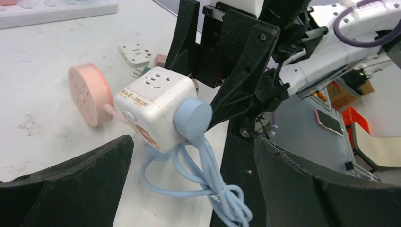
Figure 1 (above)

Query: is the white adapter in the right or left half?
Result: left
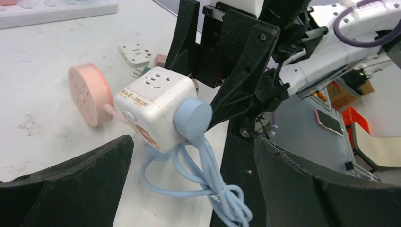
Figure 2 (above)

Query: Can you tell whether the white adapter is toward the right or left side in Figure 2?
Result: left
